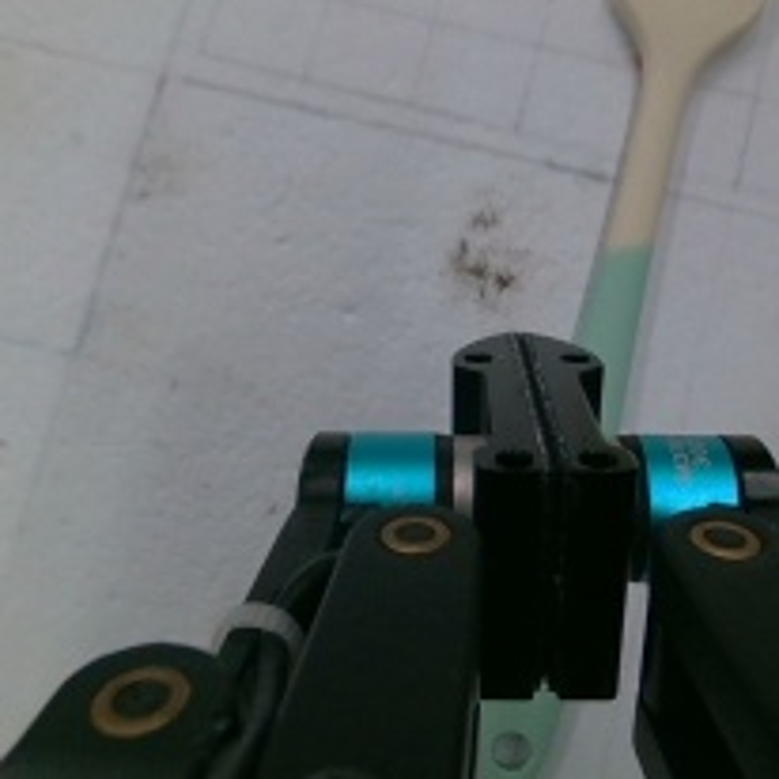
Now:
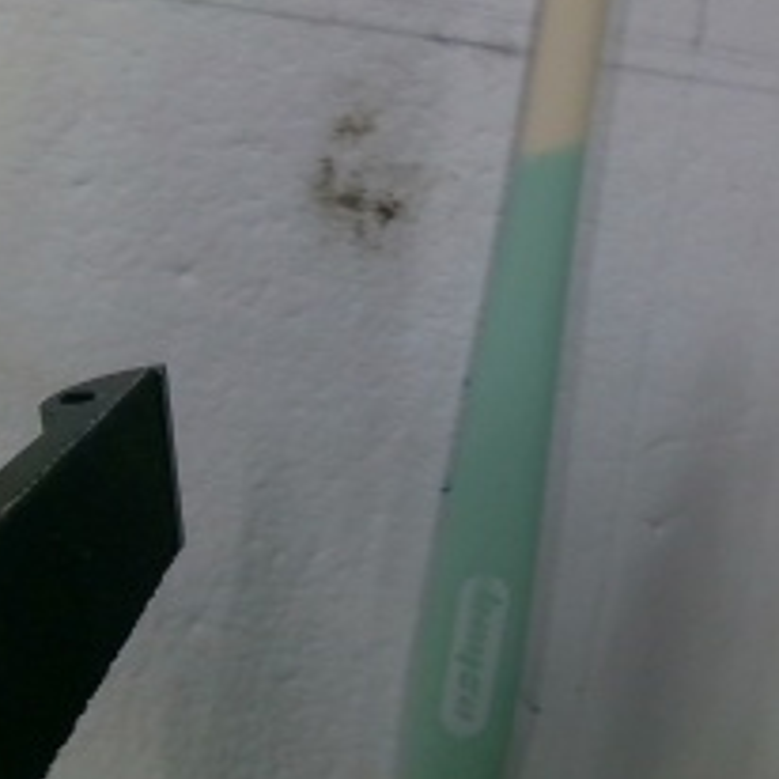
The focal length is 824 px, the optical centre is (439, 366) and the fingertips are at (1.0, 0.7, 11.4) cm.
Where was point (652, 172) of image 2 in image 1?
[700, 271]
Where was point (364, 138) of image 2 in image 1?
[491, 228]
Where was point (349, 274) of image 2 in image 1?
[472, 324]
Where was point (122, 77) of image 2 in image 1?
[322, 171]
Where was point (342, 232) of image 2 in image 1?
[469, 293]
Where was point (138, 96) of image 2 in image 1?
[331, 185]
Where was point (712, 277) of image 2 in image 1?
[741, 351]
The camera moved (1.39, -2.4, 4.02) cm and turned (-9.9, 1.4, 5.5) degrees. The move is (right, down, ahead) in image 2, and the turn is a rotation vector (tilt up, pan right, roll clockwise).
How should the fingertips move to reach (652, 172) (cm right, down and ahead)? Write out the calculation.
In image 1: (700, 271)
Lens distortion: small
With the camera's turn undone = (700, 271) rotated by (9.9, -1.4, -5.5) degrees = (670, 99)
Parallax in y = 99 − 172 = -73 px
Pixels from centre = 99 − 366 = -267 px
Depth = (focal length × move down − pixels from centre × move ahead) / parallax = (824 × (-2.4) − (-267) × 4.02) / (-73) = (-1977.6 − (-1073.34)) / (-73) = -904.26 / (-73) = 12.4 cm
Right of the camera = (x − centre x) × depth / focal length = (652 − 439) × 12.4 / 824 = 3.2 cm
Down from the camera = (y − centre y) × depth / focal length = (172 − 366) × 12.4 / 824 = -2.9 cm
Offset = (right, down, depth) − fingertips = (3.2, -2.9, 12.4) − (1.0, 0.7, 11.4) = (2.2, -3.6, 1.0) cm
Is that point where the fingertips would close? no
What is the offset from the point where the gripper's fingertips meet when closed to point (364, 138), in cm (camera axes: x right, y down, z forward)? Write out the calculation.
In image 1: (491, 228)
Lens distortion: small
With the camera's turn undone = (491, 228) rotated by (9.9, -1.4, -5.5) degrees = (452, 72)
Parallax in x = 452 − 364 = 88 px
Pixels from centre = 452 − 439 = 13 px
Depth = (focal length × move right − pixels from centre × move ahead) / parallax = (824 × 1.39 − 13 × 4.02) / 88 = (1145.36 − 52.26) / 88 = 1093.1 / 88 = 12.4 cm
Right of the camera = (x − centre x) × depth / focal length = (364 − 439) × 12.4 / 824 = -1.1 cm
Down from the camera = (y − centre y) × depth / focal length = (138 − 366) × 12.4 / 824 = -3.4 cm
Offset = (right, down, depth) − fingertips = (-1.1, -3.4, 12.4) − (1.0, 0.7, 11.4) = (-2.1, -4.1, 1.0) cm
Is that point where the fingertips would close? no
